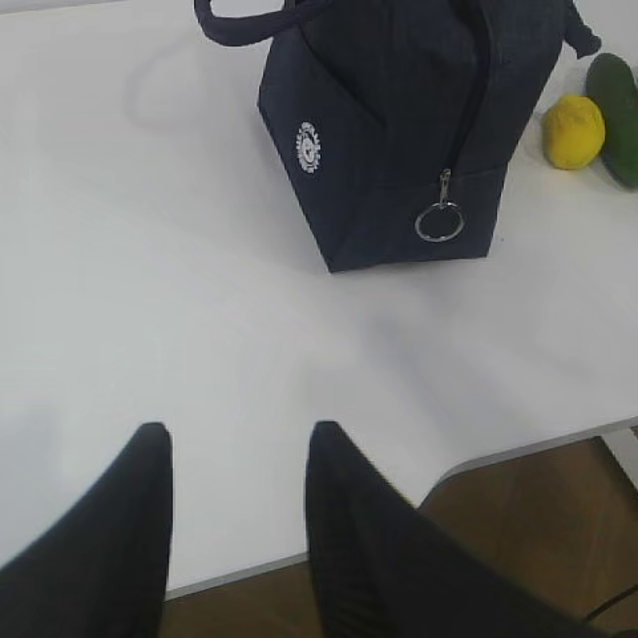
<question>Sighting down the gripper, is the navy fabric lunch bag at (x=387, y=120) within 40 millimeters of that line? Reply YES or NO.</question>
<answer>NO</answer>
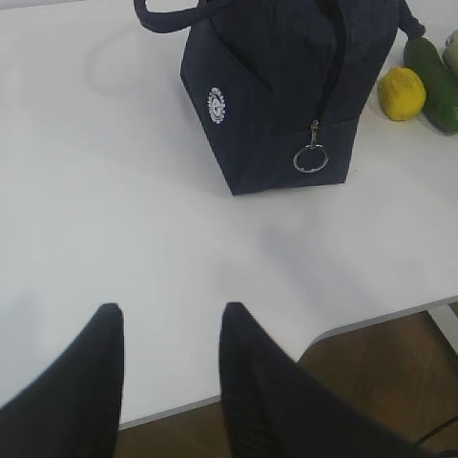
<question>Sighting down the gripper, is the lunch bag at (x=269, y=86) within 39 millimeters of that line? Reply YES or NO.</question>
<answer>NO</answer>
